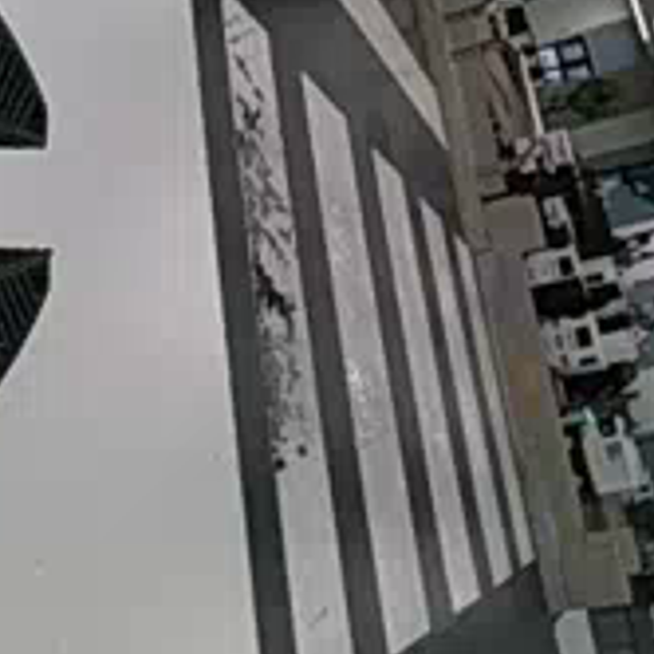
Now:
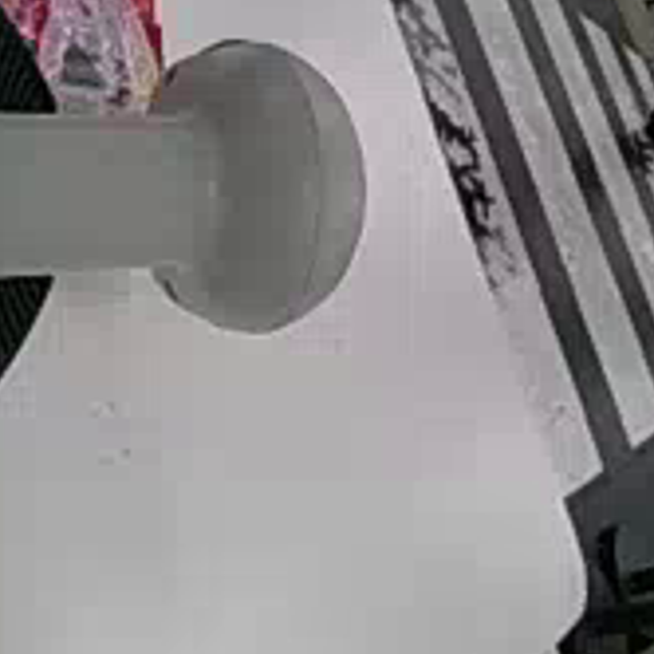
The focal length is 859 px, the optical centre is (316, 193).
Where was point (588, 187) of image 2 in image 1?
[396, 368]
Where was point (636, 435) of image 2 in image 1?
[396, 642]
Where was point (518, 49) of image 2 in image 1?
[355, 223]
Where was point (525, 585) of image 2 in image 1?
out of view
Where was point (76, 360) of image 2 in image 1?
out of view
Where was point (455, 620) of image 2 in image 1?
out of view
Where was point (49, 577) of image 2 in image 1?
out of view
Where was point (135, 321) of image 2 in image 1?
out of view
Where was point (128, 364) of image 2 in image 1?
out of view
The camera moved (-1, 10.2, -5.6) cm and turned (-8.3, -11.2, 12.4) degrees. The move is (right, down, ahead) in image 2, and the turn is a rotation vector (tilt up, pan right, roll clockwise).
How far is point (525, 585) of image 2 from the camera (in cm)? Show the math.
In image 1: out of view, so can't triangulate
Estimated depth ~ 52.4 cm
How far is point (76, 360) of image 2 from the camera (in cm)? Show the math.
In image 1: out of view, so can't triangulate
Estimated depth ~ 32.8 cm
